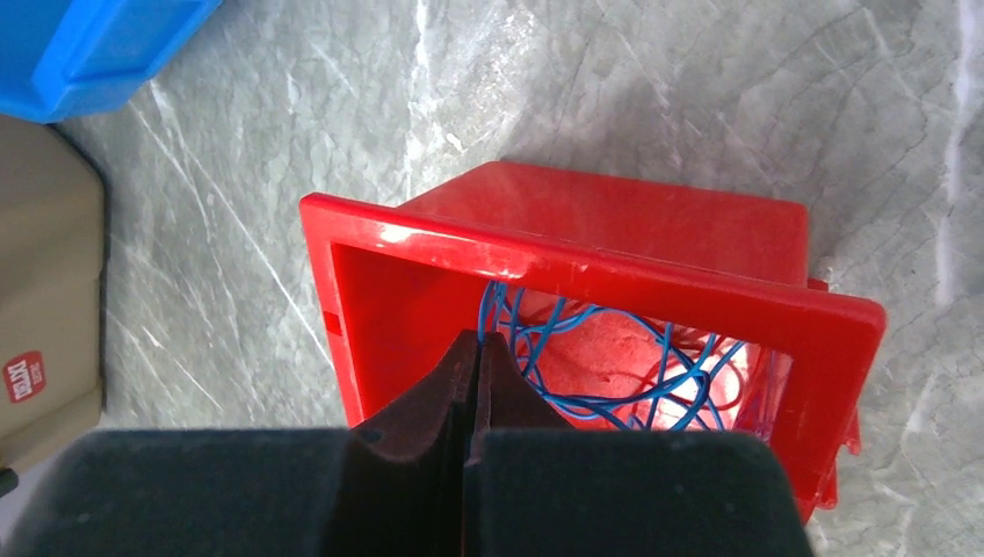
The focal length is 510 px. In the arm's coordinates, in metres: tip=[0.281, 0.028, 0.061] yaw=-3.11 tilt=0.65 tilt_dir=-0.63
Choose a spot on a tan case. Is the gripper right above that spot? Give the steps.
Tan case: pixel (49, 182)
Where the gripper would land: (558, 270)
Gap right in the picture ~ -0.313 m
Gap up in the picture ~ -0.004 m
Picture right, in the arm's axes = (cos(yaw), sin(yaw)) = (cos(-3.11), sin(-3.11)) = (-1.000, -0.032)
Picture up, in the arm's axes = (-sin(yaw), cos(yaw)) = (0.032, -1.000)
Move = gap right * picture right + gap up * picture up = -0.313 * (-1.000, -0.032) + (-0.004) * (0.032, -1.000) = (0.313, 0.014) m
Goal = tip + move = (0.281, 0.028) + (0.313, 0.014) = (0.594, 0.042) m
Distance to move = sqrt(0.313**2 + 0.014**2) = 0.313 m
Lined up (within 0.02 m)? 0.313 >= 0.02, so no
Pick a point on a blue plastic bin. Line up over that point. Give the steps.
Blue plastic bin: pixel (84, 46)
Where the gripper would land: (558, 270)
Gap right in the picture ~ -0.165 m
Gap up in the picture ~ 0.075 m
Picture right, in the arm's axes = (cos(yaw), sin(yaw)) = (cos(-3.11), sin(-3.11)) = (-1.000, -0.032)
Picture up, in the arm's axes = (-sin(yaw), cos(yaw)) = (0.032, -1.000)
Move = gap right * picture right + gap up * picture up = -0.165 * (-1.000, -0.032) + 0.075 * (0.032, -1.000) = (0.167, -0.070) m
Goal = tip + move = (0.281, 0.028) + (0.167, -0.070) = (0.448, -0.042) m
Distance to move = sqrt(0.167**2 + (-0.070)**2) = 0.181 m
Already lined up (within 0.02 m)? 0.181 >= 0.02, so no
